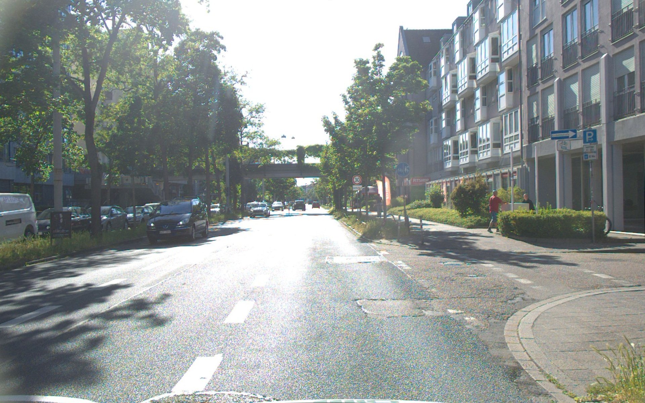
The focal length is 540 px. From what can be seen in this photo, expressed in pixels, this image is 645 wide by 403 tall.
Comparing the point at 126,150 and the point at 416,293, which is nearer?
the point at 416,293

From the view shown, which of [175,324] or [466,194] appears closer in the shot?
[175,324]

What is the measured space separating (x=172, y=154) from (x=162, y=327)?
107ft

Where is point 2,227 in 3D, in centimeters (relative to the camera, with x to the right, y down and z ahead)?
(-1109, 95, 1850)

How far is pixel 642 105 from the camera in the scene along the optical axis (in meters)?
19.0

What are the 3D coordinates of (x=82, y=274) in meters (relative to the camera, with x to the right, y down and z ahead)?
(-5.43, 1.61, 12.00)

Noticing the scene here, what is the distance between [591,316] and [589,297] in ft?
5.20

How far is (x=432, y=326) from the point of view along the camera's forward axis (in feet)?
21.6

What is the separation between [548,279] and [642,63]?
12.8 m

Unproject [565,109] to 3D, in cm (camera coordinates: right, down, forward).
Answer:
(1089, -385, 2486)

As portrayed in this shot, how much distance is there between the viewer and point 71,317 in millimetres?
7077

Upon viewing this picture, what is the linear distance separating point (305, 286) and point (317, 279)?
0.82 metres

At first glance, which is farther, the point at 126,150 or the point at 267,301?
the point at 126,150

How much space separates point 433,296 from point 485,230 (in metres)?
15.2

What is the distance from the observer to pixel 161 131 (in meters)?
33.8

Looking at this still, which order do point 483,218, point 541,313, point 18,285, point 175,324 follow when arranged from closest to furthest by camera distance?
1. point 175,324
2. point 541,313
3. point 18,285
4. point 483,218

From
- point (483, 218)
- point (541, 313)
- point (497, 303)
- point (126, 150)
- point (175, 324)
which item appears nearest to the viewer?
point (175, 324)

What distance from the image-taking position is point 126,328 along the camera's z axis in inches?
252

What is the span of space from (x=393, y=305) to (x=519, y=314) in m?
1.73

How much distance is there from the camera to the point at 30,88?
16655 mm

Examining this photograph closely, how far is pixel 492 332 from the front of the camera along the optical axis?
6246mm

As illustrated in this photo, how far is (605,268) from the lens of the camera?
11323mm

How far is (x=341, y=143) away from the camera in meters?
30.5
